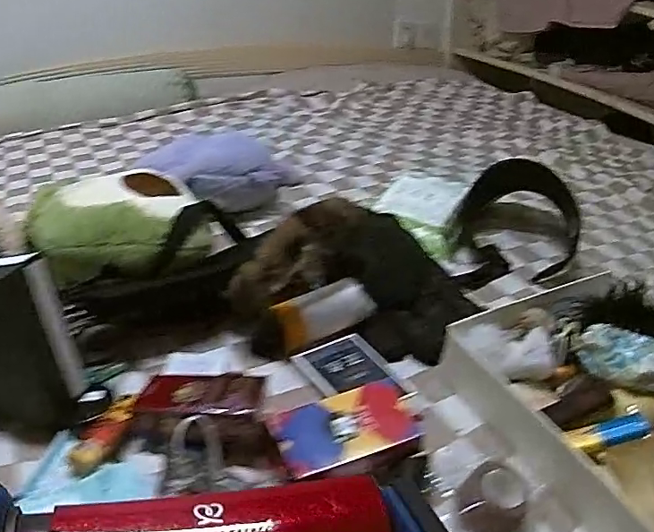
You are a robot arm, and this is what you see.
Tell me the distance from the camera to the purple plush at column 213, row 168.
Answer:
63.6 centimeters
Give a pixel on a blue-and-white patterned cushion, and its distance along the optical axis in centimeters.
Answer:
I can't see the blue-and-white patterned cushion here.
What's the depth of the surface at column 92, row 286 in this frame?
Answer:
42.8 centimeters
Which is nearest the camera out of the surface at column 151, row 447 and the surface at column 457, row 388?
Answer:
The surface at column 151, row 447
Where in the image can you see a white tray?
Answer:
column 499, row 397
